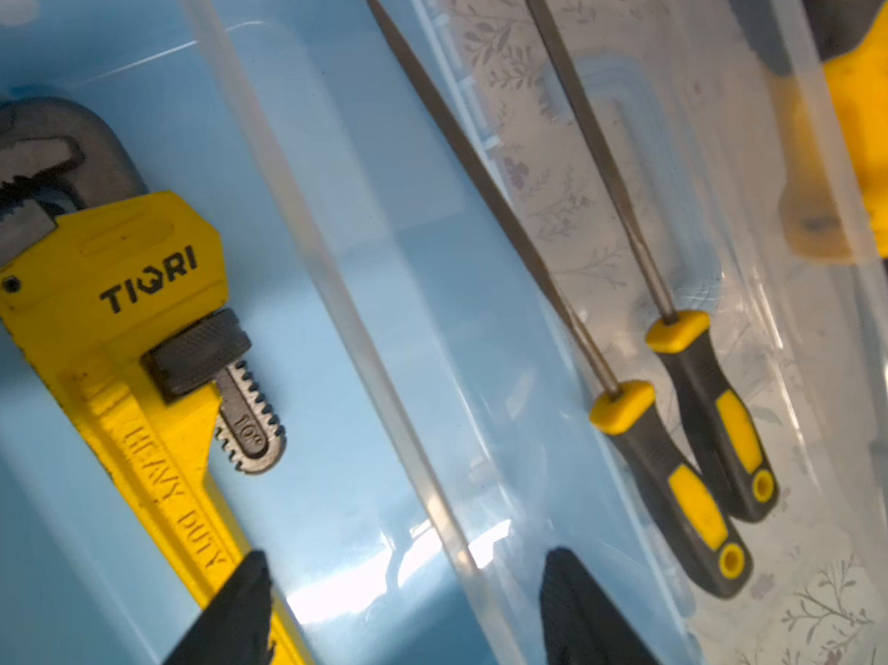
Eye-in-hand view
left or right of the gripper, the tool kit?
left

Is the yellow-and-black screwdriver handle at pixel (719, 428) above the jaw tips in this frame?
yes

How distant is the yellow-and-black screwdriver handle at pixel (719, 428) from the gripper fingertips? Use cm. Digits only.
10.5

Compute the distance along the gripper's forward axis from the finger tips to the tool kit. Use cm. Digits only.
10.2

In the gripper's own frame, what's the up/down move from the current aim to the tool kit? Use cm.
up: 0.3

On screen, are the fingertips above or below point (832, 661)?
above

